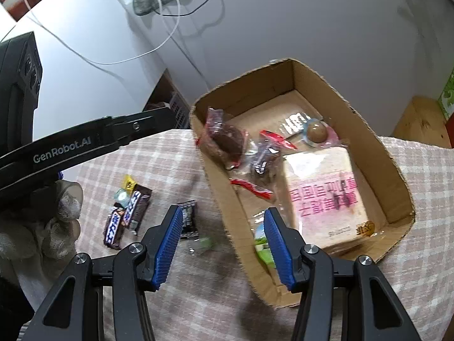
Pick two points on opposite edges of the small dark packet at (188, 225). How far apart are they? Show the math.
Physical span ≈ 5.0 cm
Opposite edges: (186, 201), (190, 239)
Apparent span = √((190 − 186)² + (239 − 201)²) = 38 px
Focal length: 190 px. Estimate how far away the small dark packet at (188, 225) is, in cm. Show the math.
Distance = focal length × physical span / apparent span = 190 × 5.0 / 38 = 25.0 cm
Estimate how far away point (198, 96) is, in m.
0.831
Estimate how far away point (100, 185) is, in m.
0.344
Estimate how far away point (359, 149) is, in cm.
18.5
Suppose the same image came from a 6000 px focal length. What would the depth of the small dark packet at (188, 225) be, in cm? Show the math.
Distance = focal length × physical span / apparent span = 6000 × 5.0 / 38 = 789.5 cm
